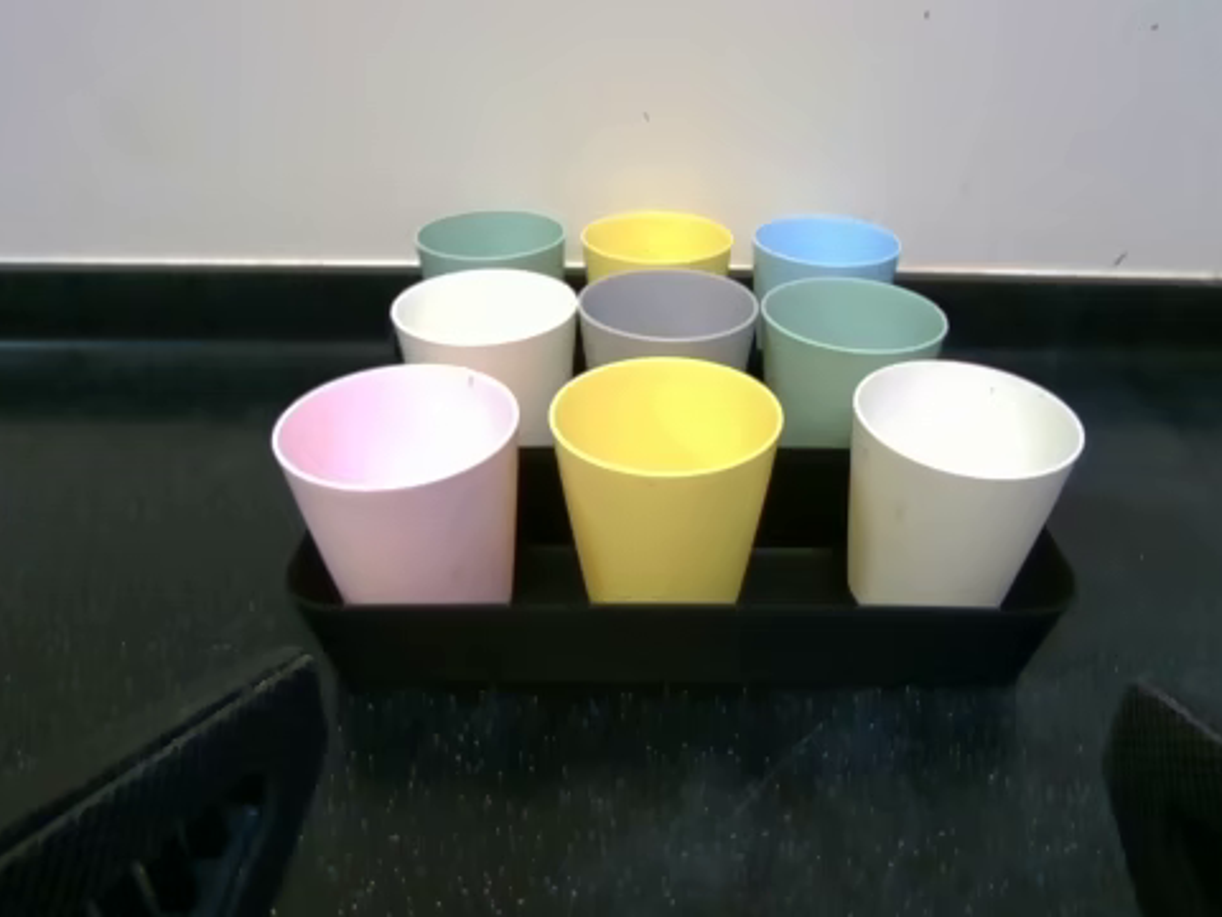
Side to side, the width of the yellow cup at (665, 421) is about 0.066 m.
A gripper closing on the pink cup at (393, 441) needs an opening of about 0.069 m.
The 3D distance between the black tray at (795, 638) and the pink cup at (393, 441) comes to 0.159 m.
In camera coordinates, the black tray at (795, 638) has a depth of 0.283 m.
